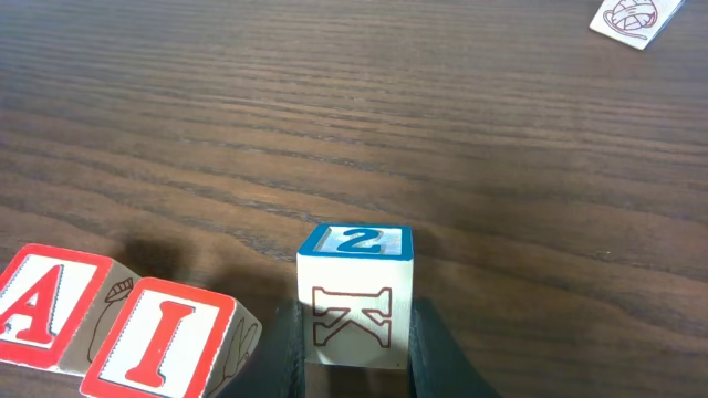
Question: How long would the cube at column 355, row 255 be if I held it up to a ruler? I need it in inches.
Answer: 1.5 inches

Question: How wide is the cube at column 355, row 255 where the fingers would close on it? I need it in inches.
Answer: 1.1 inches

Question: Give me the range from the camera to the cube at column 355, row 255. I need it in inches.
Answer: 3.5 inches

